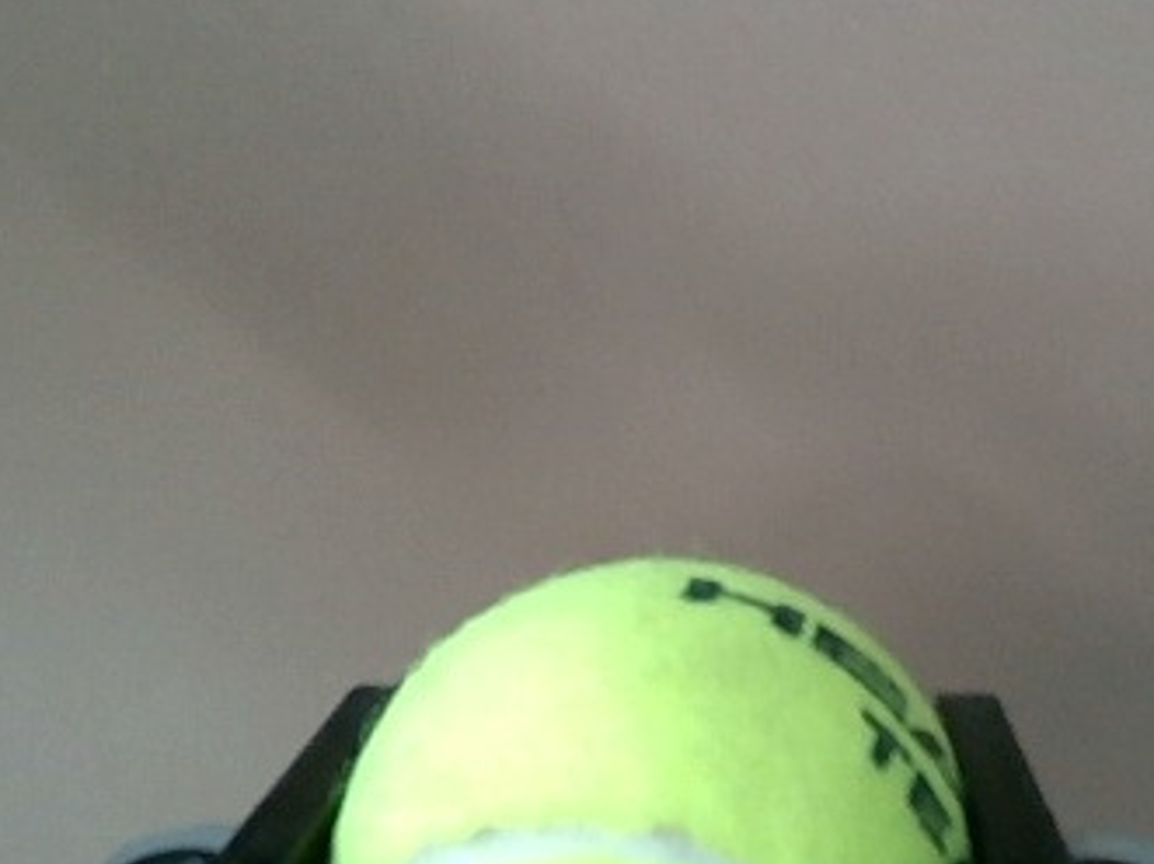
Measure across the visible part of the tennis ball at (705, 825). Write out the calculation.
True size ~ 5.9 cm
Opposite edges: (336, 825), (963, 825)
Size in pixels = 963 - 336 = 627 px
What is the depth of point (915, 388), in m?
0.242
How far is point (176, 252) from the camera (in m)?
0.256
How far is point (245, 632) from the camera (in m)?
0.268
